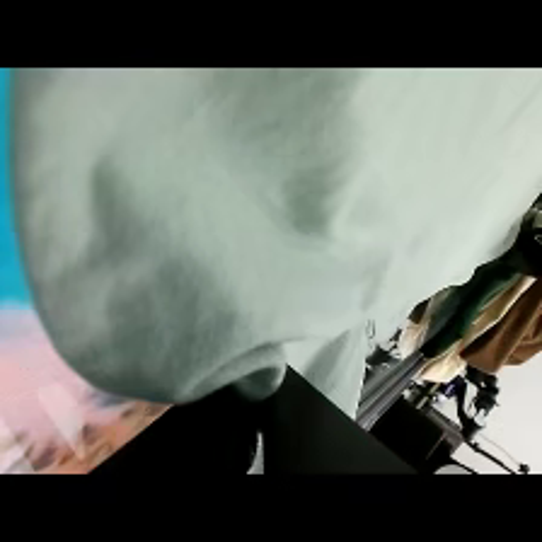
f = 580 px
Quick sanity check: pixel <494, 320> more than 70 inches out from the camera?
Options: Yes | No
No
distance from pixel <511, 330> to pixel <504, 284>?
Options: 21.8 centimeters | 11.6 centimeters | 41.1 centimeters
11.6 centimeters
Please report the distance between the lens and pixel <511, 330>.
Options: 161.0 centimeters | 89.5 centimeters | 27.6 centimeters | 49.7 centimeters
89.5 centimeters
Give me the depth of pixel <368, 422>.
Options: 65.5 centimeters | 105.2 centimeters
65.5 centimeters
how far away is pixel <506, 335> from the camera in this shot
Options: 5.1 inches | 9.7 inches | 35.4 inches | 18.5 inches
35.4 inches
